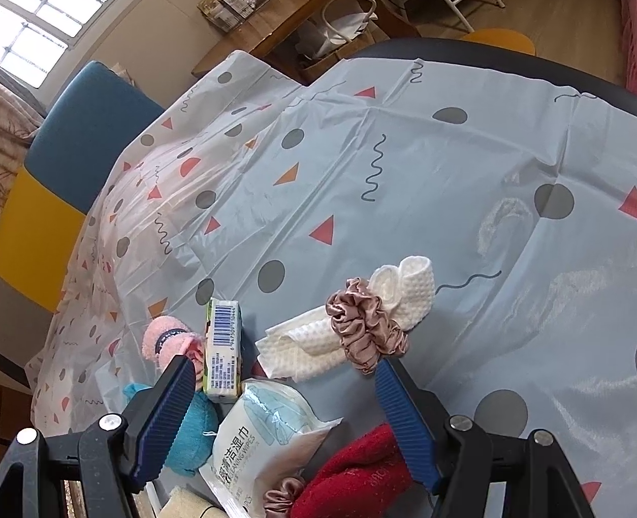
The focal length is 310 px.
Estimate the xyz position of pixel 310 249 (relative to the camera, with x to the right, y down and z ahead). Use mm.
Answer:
(-7, -8, 264)

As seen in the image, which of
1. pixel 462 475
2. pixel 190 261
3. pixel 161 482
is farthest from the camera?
pixel 190 261

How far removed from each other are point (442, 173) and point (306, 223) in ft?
0.413

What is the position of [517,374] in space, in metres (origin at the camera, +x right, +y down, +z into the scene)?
(0.111, 0.060, 0.138)

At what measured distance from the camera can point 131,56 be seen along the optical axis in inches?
31.32

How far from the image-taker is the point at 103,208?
1.869 feet

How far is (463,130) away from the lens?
0.729 ft

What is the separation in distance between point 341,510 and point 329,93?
1.299ft

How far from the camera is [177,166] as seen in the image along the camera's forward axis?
42.9 cm

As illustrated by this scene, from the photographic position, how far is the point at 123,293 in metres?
0.344

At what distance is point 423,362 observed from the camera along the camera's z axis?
17.3 centimetres

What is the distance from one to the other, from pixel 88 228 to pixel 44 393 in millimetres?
450

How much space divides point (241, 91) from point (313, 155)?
1.165ft

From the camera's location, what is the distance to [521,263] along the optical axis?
0.529ft

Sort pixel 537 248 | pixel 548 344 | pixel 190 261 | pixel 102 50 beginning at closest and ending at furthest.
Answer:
1. pixel 548 344
2. pixel 537 248
3. pixel 190 261
4. pixel 102 50

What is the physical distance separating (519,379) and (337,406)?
0.117 metres

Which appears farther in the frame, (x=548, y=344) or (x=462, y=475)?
(x=548, y=344)

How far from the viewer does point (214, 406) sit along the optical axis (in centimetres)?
22.3

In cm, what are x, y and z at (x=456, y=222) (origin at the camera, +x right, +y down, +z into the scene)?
(9.5, -2.6, 19.9)

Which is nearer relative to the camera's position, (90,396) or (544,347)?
(544,347)

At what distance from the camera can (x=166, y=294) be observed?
350 millimetres

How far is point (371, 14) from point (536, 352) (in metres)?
0.919

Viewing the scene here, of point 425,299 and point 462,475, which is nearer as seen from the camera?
point 462,475
